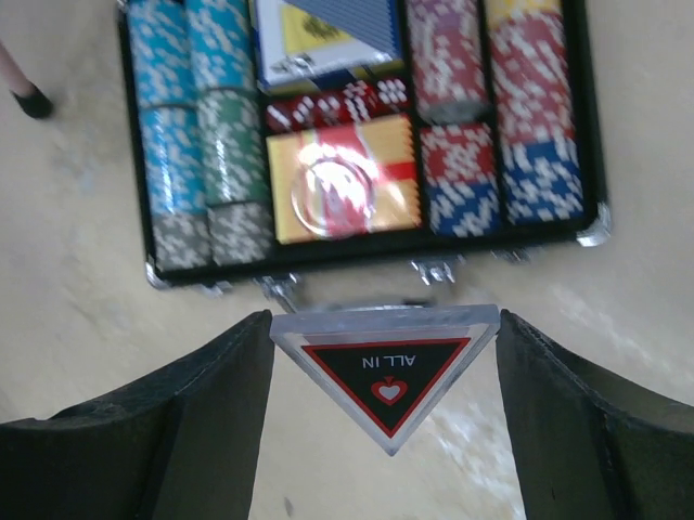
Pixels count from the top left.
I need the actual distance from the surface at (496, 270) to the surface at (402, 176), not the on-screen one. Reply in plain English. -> The surface at (402, 176) lies at a distance from the surface at (496, 270) of about 3.3 inches.
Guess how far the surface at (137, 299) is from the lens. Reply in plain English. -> The surface at (137, 299) is at a depth of 15.1 inches.
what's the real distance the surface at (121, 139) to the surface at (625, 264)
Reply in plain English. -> The real-world distance between the surface at (121, 139) and the surface at (625, 264) is approximately 14.7 inches.
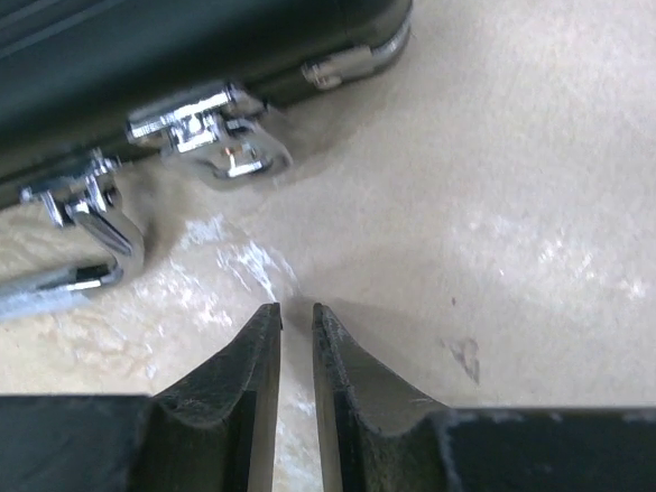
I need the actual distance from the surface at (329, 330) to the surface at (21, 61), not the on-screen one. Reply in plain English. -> The surface at (21, 61) lies at a distance from the surface at (329, 330) of about 3.4 inches.
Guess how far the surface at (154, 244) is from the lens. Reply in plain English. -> The surface at (154, 244) is at a depth of 6.3 inches.
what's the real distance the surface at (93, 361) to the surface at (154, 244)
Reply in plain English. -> The real-world distance between the surface at (93, 361) and the surface at (154, 244) is approximately 2.0 inches.
